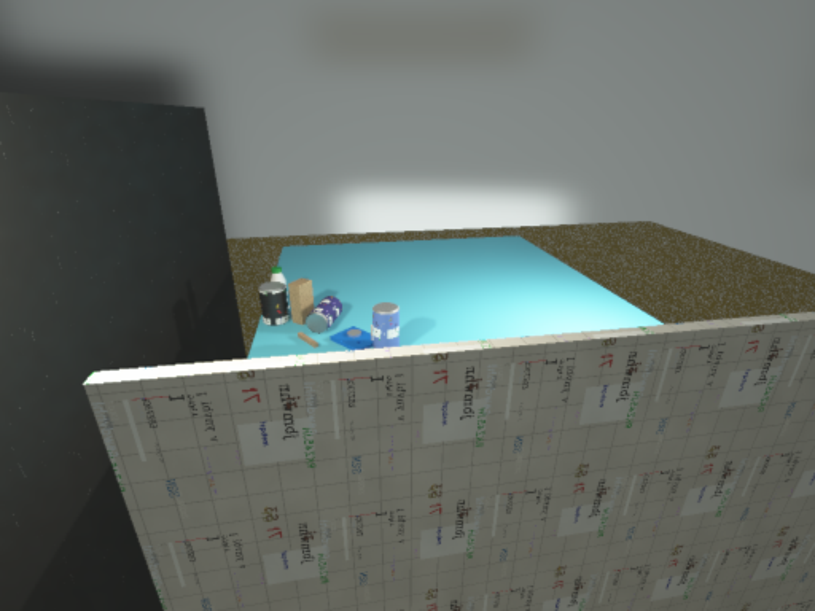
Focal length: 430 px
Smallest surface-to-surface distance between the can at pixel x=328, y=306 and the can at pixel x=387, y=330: 0.15 m
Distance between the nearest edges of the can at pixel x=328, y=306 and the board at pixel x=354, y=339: 0.03 m
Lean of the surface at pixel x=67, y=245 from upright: 0°
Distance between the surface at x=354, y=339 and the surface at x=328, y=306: 0.14 m
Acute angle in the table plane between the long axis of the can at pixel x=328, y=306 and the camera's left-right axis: 79°
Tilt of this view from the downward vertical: 66°
